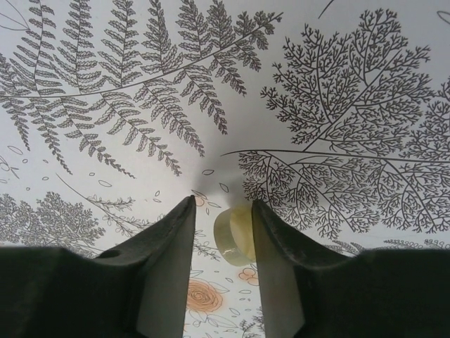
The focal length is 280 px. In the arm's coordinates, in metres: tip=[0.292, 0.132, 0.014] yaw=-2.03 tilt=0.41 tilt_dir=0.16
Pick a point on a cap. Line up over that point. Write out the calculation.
Cap: at (234, 231)
Where the gripper would land: (224, 199)
Offset right in the picture ≈ 0.009 m
Offset up in the picture ≈ -0.005 m
Picture right, in the arm's axes = (cos(yaw), sin(yaw)) = (cos(-2.03), sin(-2.03)) = (-0.443, -0.896)
Picture up, in the arm's axes = (-sin(yaw), cos(yaw)) = (0.896, -0.443)
Move = offset right × picture right + offset up × picture up = 0.009 × (-0.443, -0.896) + (-0.005) × (0.896, -0.443) = (-0.008, -0.006) m
Target = tip + move = (0.292, 0.132) + (-0.008, -0.006) = (0.284, 0.126) m
Distance to move = √((-0.008)² + (-0.006)²) = 0.010 m
Lined up before moving (within 0.02 m)? 0.010 < 0.02, so yes
